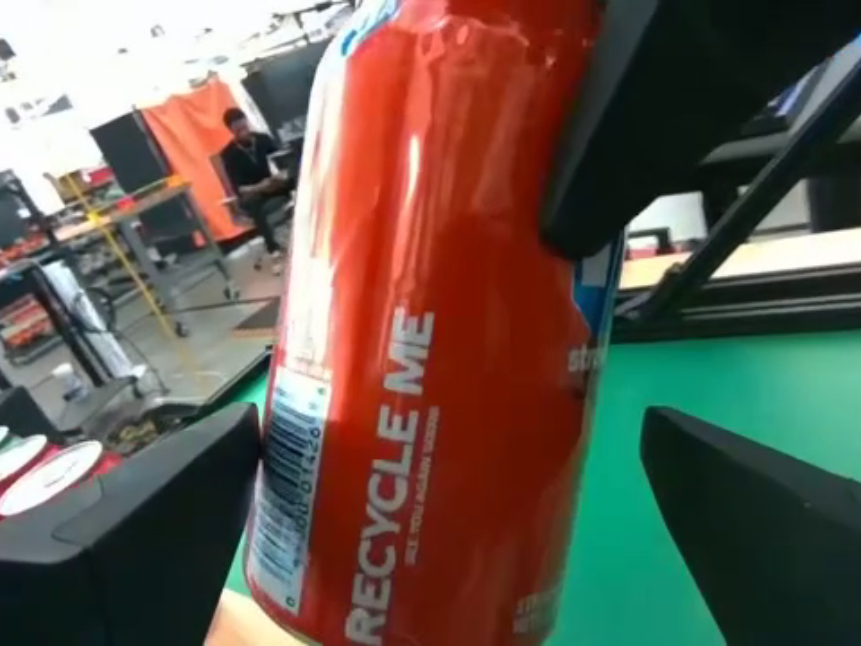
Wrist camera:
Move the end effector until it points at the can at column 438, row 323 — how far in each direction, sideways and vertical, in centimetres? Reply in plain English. 0.4 centimetres to the left and 2.7 centimetres up.
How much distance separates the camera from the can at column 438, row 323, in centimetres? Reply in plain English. Roughly 8.5 centimetres from the viewpoint.
